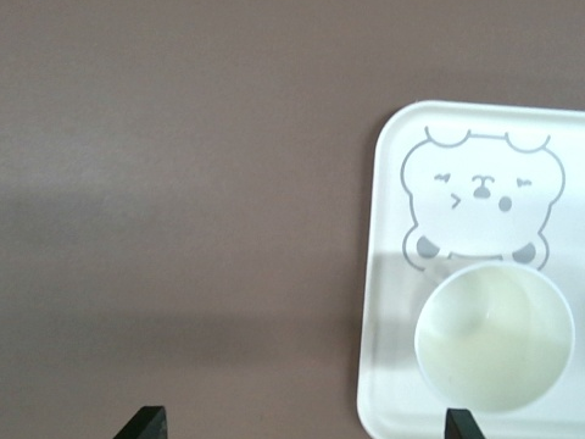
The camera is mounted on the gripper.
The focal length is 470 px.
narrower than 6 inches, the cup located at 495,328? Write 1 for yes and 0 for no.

1

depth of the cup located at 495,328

306 millimetres

